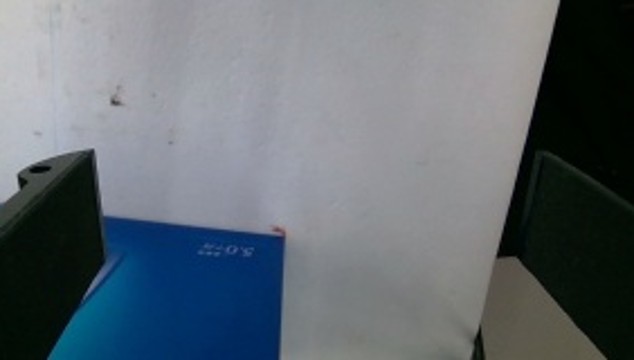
Q1. am i right that the spot at pixel (106, 271) is further from camera than the spot at pixel (354, 280)
Reply YES or NO.
A1. NO

Q2. Give me the range from the camera to the spot at pixel (444, 154).
A2. 320 millimetres

Q3. Depth of the spot at pixel (234, 354) from the viewer?
A3. 210 millimetres

Q4. Guess how far the spot at pixel (558, 59) is from the lens.
A4. 401 millimetres

Q5. Compute the depth of the spot at pixel (55, 21) in camera coordinates.
A5. 279 millimetres

